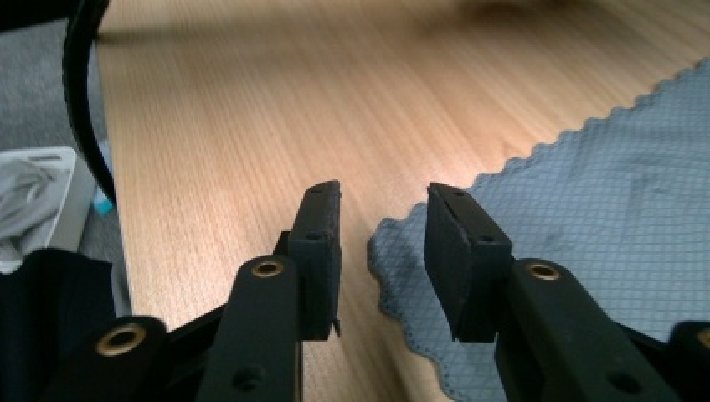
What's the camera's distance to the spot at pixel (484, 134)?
14.3cm.
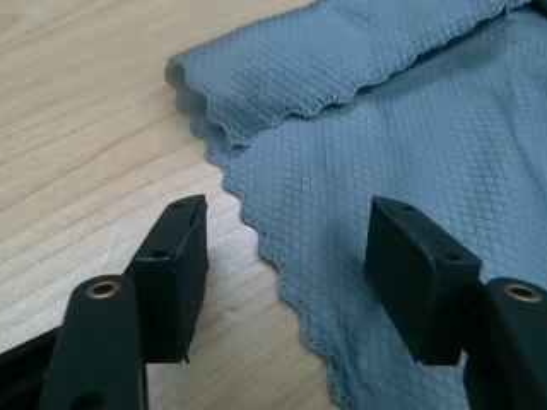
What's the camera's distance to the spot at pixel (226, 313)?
10.1cm.
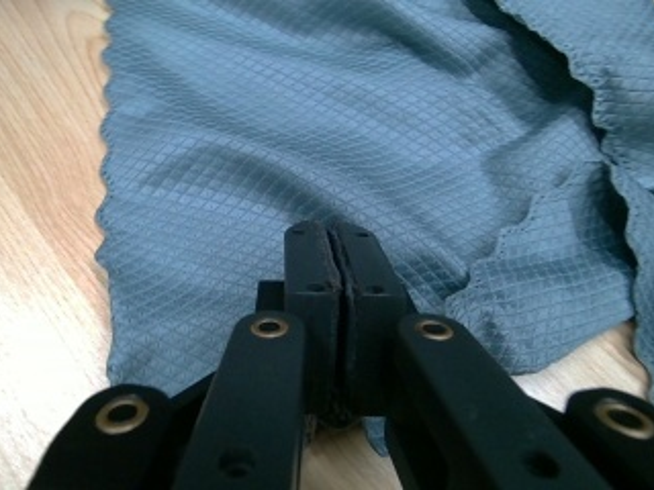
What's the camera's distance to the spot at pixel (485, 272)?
10.1cm.
